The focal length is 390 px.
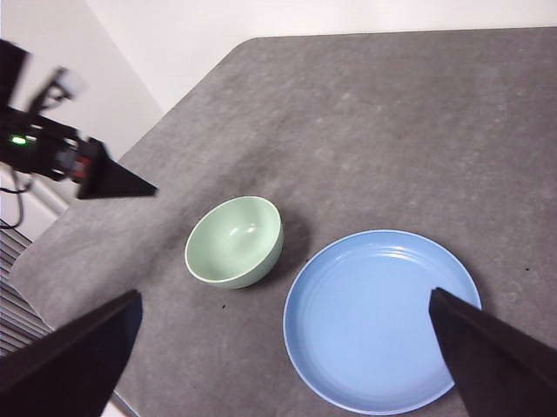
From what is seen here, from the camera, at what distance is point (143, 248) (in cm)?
62.9

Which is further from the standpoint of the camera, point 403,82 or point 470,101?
point 403,82

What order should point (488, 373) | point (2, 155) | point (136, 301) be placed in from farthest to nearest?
point (2, 155) → point (136, 301) → point (488, 373)

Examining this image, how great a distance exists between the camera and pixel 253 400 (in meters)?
0.41

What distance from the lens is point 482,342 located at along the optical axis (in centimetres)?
9.3

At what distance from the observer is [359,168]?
1.882 feet

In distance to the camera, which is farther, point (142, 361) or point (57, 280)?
point (57, 280)

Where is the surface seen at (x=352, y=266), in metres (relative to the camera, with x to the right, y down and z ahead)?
(0.080, 0.070, 0.464)

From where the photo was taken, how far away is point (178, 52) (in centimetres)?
117.3

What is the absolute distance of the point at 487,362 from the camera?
3.63 inches

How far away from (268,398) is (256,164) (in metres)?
0.38

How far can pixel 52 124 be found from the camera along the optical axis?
405mm

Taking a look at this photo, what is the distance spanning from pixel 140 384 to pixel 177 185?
34.6cm

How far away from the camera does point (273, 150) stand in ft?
2.21

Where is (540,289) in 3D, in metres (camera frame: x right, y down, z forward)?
(0.247, 0.080, 0.381)

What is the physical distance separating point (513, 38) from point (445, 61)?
0.11 meters

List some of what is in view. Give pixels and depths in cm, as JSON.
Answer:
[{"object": "blue plate", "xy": [383, 317], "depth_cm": 41.5}]

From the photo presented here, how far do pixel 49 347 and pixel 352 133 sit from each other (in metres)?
0.59
